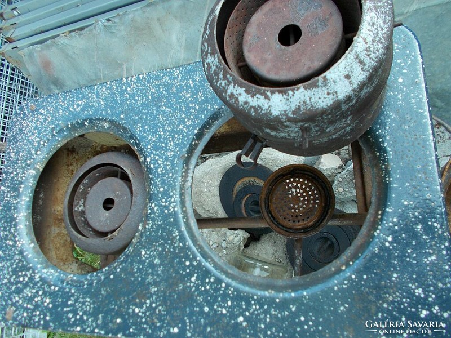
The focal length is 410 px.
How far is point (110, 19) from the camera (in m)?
0.680
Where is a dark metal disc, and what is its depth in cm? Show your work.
Position in the image: (108, 204)
Edges: (97, 230), (118, 178)
Span in the image = sqrt((118 - 97)**2 + (230 - 178)**2) = 56 px
True span ~ 6.2 cm
Depth = focal length * true span / span in the image = 410 * 6.2 / 56 = 45.4 cm
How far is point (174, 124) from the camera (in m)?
0.432
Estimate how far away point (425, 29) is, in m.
0.561
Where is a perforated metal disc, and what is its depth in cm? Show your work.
Position in the image: (297, 200)
Edges: (261, 209), (333, 192)
Span in the image = sqrt((333 - 261)**2 + (209 - 192)**2) = 74 px
True span ~ 8.2 cm
Depth = focal length * true span / span in the image = 410 * 8.2 / 74 = 45.4 cm
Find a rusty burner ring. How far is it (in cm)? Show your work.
Position in the image: (105, 203)
Edges: (90, 252), (120, 152)
Span in the image = sqrt((120 - 90)**2 + (252 - 152)**2) = 104 px
True span ~ 11.6 cm
Depth = focal length * true span / span in the image = 410 * 11.6 / 104 = 45.7 cm
